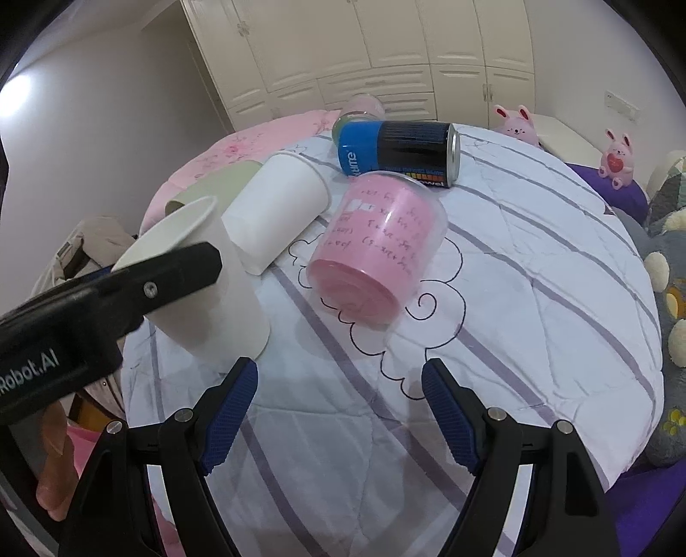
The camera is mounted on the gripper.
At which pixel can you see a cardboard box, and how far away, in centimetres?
cardboard box not found

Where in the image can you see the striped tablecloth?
536,300

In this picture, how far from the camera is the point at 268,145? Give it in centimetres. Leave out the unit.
97.0

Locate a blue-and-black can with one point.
399,152

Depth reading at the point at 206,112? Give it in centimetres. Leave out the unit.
247.1

